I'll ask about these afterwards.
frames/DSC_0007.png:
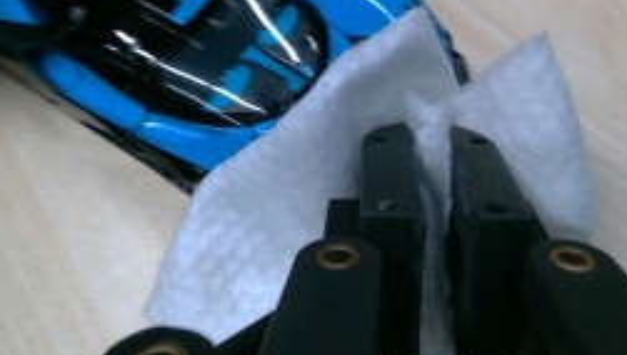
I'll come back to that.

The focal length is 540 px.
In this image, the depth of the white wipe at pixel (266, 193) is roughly four inches.
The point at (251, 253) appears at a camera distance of four inches.
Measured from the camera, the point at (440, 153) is four inches away.
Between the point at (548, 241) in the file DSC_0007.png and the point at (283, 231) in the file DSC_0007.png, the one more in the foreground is the point at (548, 241) in the file DSC_0007.png.
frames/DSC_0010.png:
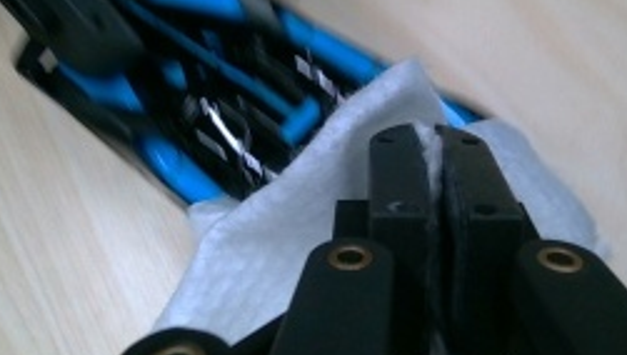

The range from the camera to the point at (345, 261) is three inches.
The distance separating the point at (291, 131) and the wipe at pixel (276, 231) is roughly two inches.
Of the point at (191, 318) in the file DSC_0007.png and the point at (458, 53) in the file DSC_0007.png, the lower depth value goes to the point at (191, 318) in the file DSC_0007.png.
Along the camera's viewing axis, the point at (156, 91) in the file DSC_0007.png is five inches out.
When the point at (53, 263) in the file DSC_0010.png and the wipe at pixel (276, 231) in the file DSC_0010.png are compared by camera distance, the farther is the point at (53, 263) in the file DSC_0010.png.
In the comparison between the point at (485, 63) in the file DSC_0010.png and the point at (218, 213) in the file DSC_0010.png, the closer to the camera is the point at (218, 213) in the file DSC_0010.png.
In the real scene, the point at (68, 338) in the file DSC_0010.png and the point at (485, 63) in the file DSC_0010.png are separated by six inches, point to point.
